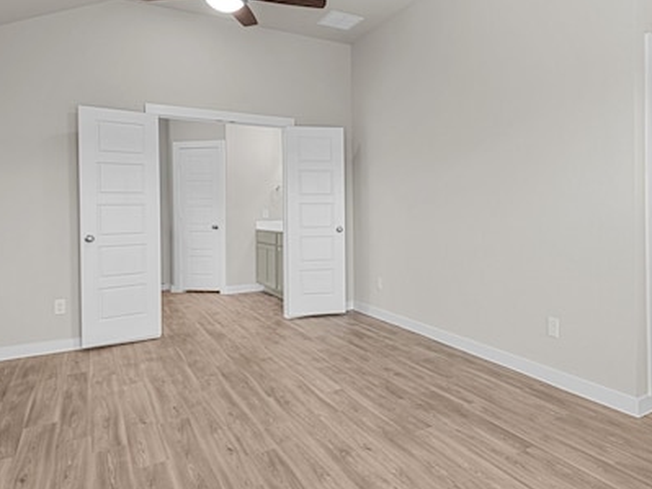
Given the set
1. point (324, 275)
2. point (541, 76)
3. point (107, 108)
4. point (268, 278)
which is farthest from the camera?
point (268, 278)

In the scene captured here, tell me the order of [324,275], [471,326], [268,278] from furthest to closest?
[268,278] → [324,275] → [471,326]

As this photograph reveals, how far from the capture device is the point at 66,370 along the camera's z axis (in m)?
4.23

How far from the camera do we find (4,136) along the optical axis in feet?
14.8

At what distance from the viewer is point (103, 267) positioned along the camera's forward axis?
15.6 ft

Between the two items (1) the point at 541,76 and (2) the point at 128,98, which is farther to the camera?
(2) the point at 128,98

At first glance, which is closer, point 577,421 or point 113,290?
point 577,421

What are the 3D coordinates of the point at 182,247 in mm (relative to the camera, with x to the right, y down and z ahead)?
(-2055, 26, 7735)

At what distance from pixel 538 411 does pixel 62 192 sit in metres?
4.23

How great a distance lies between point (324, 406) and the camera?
125 inches

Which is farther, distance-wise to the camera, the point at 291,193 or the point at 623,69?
the point at 291,193

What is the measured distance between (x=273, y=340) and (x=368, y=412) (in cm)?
186

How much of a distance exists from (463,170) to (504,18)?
121 centimetres

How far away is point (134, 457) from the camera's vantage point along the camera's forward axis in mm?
2712

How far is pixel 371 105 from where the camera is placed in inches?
215

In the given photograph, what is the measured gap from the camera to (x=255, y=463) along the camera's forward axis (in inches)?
100.0

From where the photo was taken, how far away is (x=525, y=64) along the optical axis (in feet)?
10.9

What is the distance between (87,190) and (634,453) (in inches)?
176

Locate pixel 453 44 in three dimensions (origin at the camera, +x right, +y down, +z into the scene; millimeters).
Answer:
(1093, -1706, 4070)

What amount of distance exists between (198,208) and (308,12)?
3684 mm

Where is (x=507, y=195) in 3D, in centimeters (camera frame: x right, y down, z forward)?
(135, -36, 355)

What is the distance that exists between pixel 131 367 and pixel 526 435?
301 cm

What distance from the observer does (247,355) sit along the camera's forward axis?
170 inches
